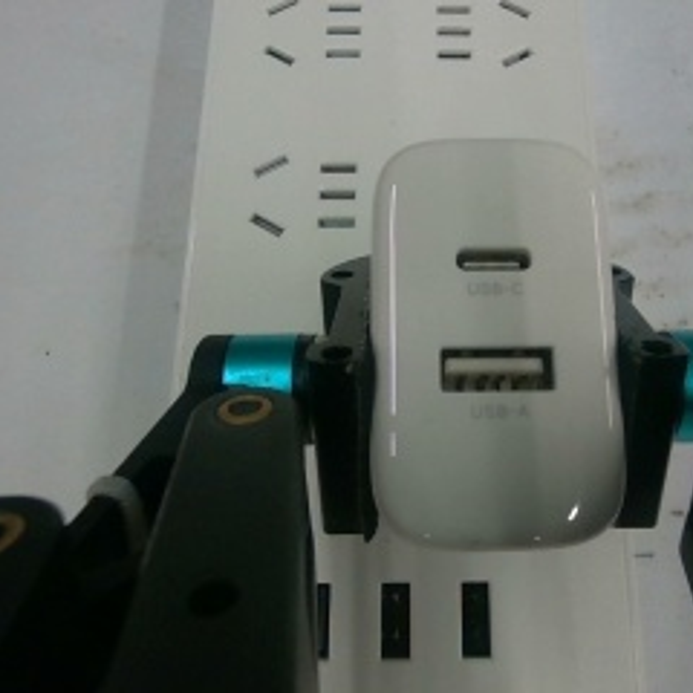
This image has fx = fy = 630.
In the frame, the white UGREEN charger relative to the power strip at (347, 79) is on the right.
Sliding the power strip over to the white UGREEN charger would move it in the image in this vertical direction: down.
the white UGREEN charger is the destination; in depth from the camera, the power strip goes closer
